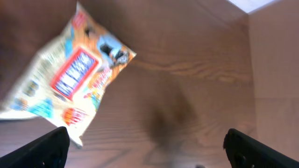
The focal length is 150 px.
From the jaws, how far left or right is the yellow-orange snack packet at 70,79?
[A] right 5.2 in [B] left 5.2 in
B
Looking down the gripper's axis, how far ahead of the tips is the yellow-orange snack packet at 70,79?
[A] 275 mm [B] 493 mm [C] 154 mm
C
